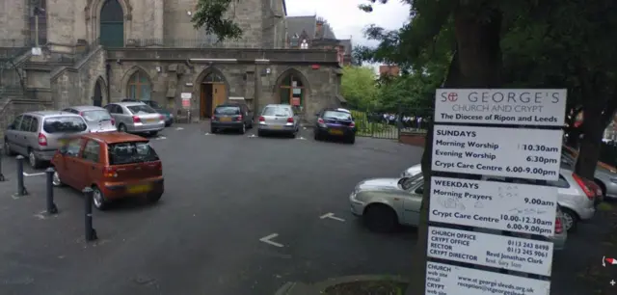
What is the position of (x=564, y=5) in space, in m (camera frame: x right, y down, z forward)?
(1.99, -1.11, 3.50)

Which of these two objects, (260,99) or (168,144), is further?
(260,99)

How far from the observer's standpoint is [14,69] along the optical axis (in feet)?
85.9

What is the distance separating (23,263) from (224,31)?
5.14 m

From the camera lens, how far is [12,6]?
120 feet

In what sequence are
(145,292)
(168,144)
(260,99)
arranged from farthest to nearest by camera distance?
1. (260,99)
2. (168,144)
3. (145,292)

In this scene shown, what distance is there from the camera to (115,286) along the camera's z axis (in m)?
6.02

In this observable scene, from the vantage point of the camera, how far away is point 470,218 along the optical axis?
3736 millimetres

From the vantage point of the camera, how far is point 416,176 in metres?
9.15

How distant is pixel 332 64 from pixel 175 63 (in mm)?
10498

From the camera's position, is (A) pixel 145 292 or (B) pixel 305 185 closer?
(A) pixel 145 292

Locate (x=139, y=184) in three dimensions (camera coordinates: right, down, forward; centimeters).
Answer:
(-363, 80, 966)

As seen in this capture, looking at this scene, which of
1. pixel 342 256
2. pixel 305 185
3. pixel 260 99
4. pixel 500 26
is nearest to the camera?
pixel 500 26

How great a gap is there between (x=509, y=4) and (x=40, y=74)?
28180 millimetres

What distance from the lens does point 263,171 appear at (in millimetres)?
14578

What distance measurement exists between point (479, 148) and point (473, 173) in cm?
20

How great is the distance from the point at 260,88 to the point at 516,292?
1064 inches

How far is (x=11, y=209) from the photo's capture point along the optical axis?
32.0 ft

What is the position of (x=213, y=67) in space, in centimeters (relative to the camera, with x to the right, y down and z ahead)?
(-637, -533, 3019)

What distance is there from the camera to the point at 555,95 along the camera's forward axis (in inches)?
134

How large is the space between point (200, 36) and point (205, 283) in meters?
33.9

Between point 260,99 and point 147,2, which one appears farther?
point 147,2

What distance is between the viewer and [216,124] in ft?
76.3
